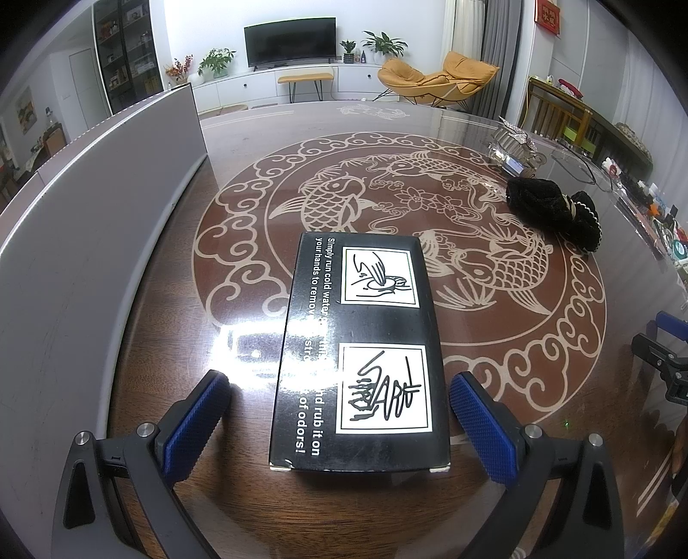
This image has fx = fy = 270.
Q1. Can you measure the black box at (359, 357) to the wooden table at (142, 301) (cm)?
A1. 15.3 cm

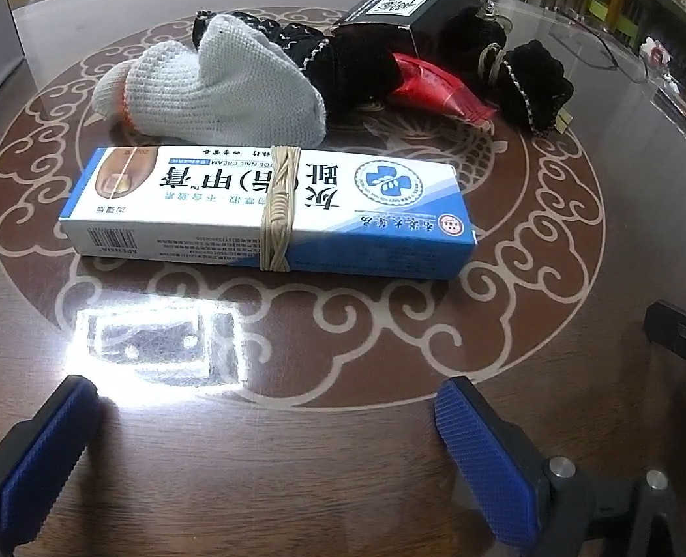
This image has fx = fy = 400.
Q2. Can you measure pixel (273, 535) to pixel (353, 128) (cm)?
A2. 18.6 cm

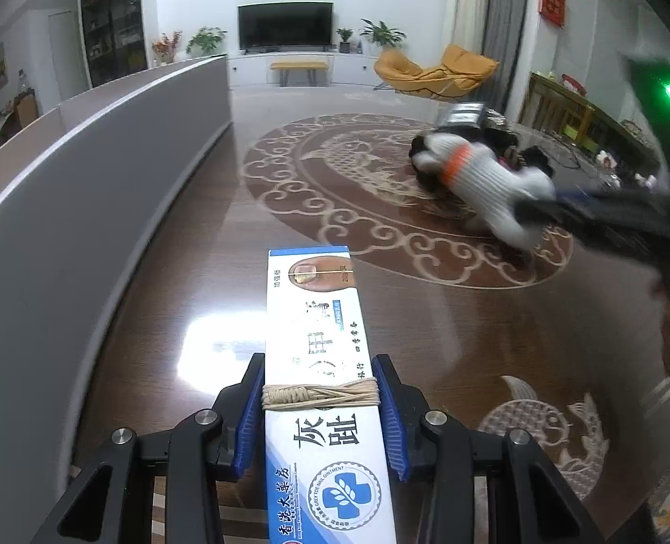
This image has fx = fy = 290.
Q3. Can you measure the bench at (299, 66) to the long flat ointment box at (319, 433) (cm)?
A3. 279.6 cm

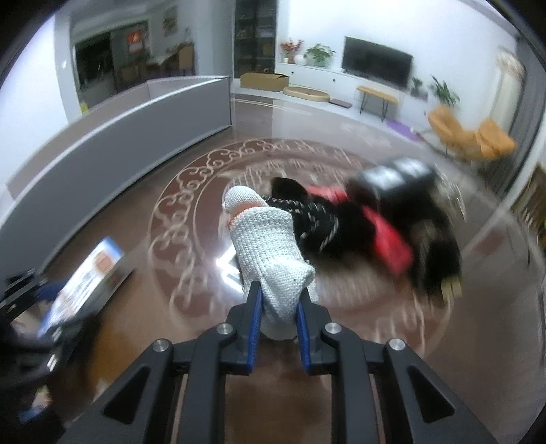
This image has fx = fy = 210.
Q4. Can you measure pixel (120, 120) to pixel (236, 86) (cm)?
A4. 310.6 cm

